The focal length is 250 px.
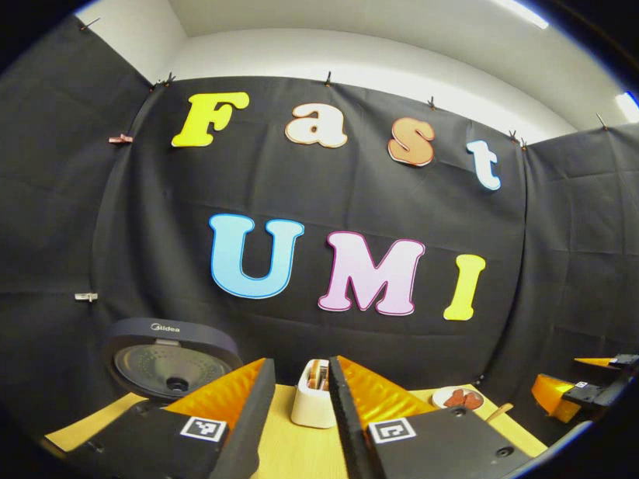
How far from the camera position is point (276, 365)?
0.784m

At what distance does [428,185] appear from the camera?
0.857m

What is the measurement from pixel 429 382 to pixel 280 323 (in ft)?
2.274

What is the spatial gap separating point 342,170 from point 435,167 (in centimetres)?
37.5

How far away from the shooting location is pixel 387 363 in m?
0.802

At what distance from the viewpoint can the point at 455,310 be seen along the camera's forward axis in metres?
0.825

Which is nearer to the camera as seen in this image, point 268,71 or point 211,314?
point 211,314

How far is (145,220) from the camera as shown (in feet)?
2.652

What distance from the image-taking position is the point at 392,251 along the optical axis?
0.836 metres

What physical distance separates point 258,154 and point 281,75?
504 millimetres

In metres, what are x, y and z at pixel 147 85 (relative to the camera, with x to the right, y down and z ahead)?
(-0.898, -0.967, 0.844)

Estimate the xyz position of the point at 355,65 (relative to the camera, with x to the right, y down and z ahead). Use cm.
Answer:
(18.7, -93.7, 89.8)

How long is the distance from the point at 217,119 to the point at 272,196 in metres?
0.479

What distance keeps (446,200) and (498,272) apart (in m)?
0.425

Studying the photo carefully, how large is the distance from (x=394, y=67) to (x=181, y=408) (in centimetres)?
140.8

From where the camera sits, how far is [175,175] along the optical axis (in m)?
0.836

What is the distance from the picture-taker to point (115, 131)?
74.7cm

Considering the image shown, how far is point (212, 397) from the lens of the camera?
0.090 metres

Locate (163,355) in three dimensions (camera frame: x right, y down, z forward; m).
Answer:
(-0.238, 0.202, 0.288)
